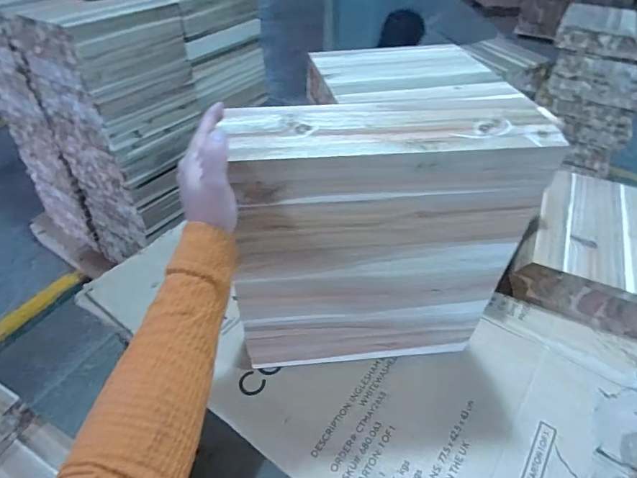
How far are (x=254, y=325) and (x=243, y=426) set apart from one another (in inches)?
6.05

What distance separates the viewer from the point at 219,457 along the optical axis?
1.209 m

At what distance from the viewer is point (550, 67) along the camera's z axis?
191.7 cm

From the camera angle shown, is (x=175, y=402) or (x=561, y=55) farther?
(x=561, y=55)

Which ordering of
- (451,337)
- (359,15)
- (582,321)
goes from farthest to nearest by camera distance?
(359,15) → (582,321) → (451,337)

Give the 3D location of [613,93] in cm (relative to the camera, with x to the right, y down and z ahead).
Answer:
(129.0, -63.7, 180.1)

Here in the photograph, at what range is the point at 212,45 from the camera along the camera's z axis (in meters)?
1.407

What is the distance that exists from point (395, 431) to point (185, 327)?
393 mm

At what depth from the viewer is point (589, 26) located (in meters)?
1.690

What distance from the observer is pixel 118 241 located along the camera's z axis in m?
1.723

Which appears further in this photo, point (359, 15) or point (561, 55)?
point (359, 15)

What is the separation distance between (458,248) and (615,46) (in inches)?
68.90

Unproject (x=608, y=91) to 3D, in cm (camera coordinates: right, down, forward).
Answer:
(127.4, -64.6, 181.0)

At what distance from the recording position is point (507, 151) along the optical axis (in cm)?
40.7

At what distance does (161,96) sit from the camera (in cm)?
134.4

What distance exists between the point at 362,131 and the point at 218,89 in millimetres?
1241

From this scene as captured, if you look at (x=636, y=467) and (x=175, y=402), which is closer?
(x=175, y=402)

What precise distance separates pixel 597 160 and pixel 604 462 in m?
1.864

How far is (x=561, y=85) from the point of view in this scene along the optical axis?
1870 millimetres

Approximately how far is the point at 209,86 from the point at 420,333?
3.971ft

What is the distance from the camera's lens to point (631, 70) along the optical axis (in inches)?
67.74

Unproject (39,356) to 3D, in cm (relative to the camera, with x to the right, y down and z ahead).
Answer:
(-110.0, 46.4, 162.3)

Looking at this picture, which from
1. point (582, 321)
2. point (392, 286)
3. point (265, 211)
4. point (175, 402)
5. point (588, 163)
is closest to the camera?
point (175, 402)
